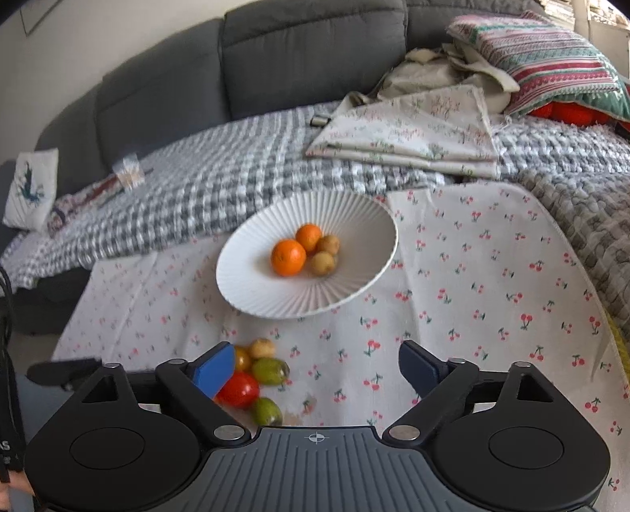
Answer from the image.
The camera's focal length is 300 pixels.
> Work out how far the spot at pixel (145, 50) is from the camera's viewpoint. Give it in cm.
Estimated at 87.0cm.
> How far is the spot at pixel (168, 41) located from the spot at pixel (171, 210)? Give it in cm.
I'd say 84.2cm.
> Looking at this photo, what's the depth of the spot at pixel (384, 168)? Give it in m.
The spot at pixel (384, 168) sits about 0.435m away.
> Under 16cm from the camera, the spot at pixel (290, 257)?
no
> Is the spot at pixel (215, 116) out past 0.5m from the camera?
yes
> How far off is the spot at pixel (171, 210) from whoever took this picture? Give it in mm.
Looks like 492mm.
